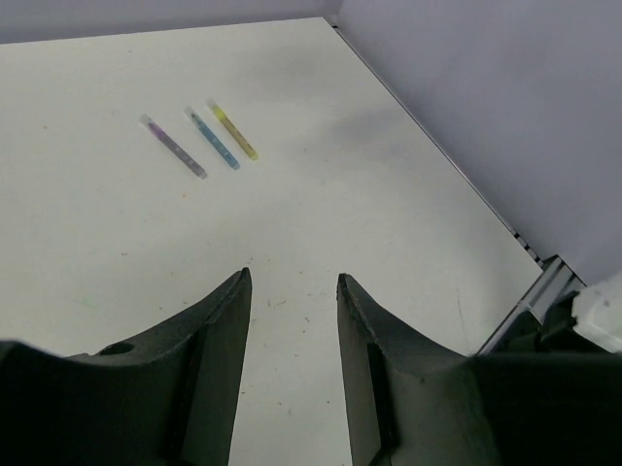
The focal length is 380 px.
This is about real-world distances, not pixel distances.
How far apart, point to point, are the spot at x=332, y=346 and the spot at x=451, y=263? Just about 26.7 cm.
Estimate how far from the lens the spot at x=612, y=320 is. 40.6 cm or so.
In this photo, does the spot at x=496, y=124 lie less than 57 cm from the point the shot was taken from? Reply YES or NO. NO
Length of the straight line joining the spot at x=496, y=124 and the spot at x=429, y=332? About 43.9 cm apart.
What is the depth value of the spot at x=332, y=346? Roughly 46.8 cm.
I'm trying to tell which is farther from the camera, the spot at x=429, y=332 or the spot at x=608, y=200. It would be the spot at x=608, y=200.
